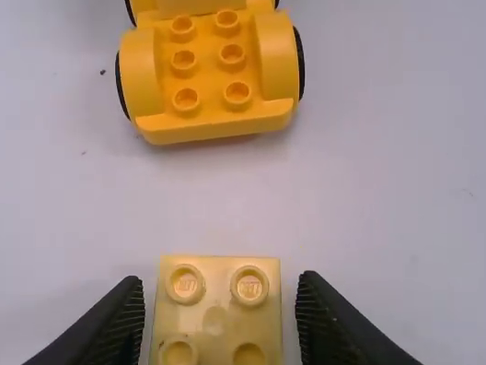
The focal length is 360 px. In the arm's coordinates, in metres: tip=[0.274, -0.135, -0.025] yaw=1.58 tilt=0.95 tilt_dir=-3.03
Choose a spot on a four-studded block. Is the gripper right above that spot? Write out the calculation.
Four-studded block: at (217, 316)
Going straight down, the gripper lands at: (221, 293)
Error right in the picture: about 0.000 m
Error up in the picture: about -0.007 m
Picture right, in the arm's axes = (cos(yaw), sin(yaw)) = (cos(1.58), sin(1.58)) = (-0.009, 1.000)
Picture up, in the arm's axes = (-sin(yaw), cos(yaw)) = (-1.000, -0.009)
Move = error right * picture right + error up * picture up = 0.000 * (-0.009, 1.000) + (-0.007) * (-1.000, -0.009) = (0.007, 0.000) m
New position = tip + move = (0.274, -0.135) + (0.007, 0.000) = (0.281, -0.135) m
Length of the move = sqrt(0.007^2 + 0.000^2) = 0.007 m
Lined up (within 0.02 m)? 0.007 < 0.02, so yes
